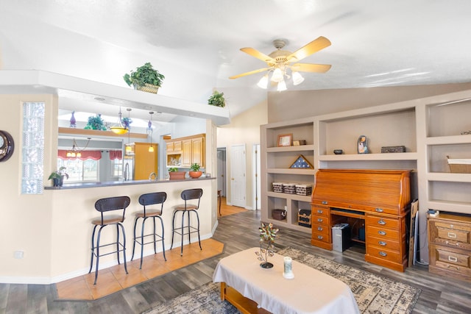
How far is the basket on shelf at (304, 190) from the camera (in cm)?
469.9
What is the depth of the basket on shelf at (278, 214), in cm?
522.3
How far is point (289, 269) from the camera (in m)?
2.00
